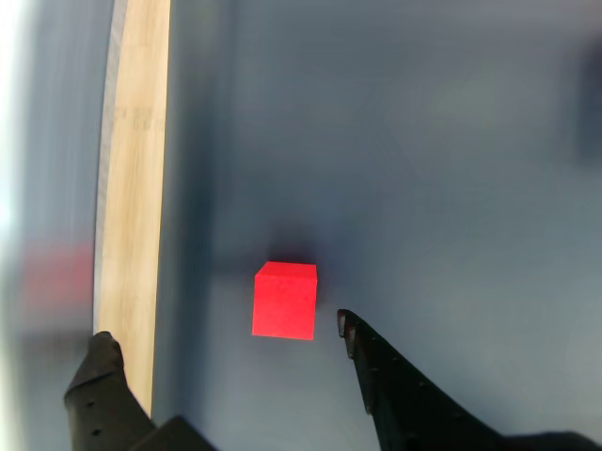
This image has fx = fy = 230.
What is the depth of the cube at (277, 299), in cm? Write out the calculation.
Physical span ≈ 3.2 cm
Edge pixels: (254, 298), (315, 302)
Span in the image = √((315 - 254)² + (302 - 298)²) = 61 px
Depth = focal length × physical span / span in the image = 230 × 3.2 / 61 = 12.1 cm
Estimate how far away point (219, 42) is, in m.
0.148
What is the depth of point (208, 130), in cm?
15.3
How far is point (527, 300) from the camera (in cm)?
15.5
